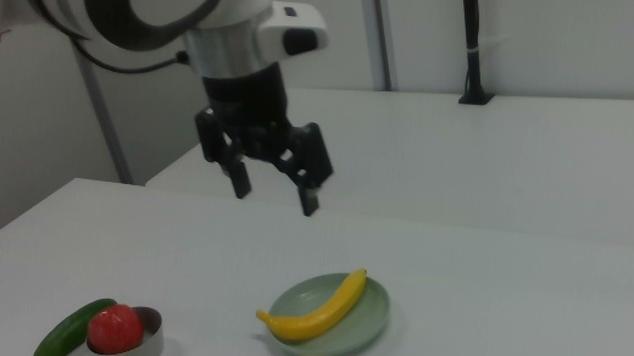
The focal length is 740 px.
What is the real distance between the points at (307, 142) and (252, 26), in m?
0.120
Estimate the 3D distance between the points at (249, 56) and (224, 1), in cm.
5.2
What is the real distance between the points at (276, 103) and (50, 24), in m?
0.204
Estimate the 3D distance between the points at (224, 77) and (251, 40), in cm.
4.9
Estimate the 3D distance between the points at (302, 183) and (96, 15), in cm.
26.0
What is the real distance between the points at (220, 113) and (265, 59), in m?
0.074
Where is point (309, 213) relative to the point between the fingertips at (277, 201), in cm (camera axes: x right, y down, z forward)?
3.7, 1.5, -3.1
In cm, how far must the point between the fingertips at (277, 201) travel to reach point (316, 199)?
5.9
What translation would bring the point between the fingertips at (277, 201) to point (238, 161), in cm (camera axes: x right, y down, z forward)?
-4.2, -4.4, -0.2
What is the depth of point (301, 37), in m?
0.670
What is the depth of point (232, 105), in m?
0.690
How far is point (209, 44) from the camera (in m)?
0.646
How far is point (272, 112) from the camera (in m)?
0.706
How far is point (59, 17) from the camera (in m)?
0.591
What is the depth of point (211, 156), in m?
0.795
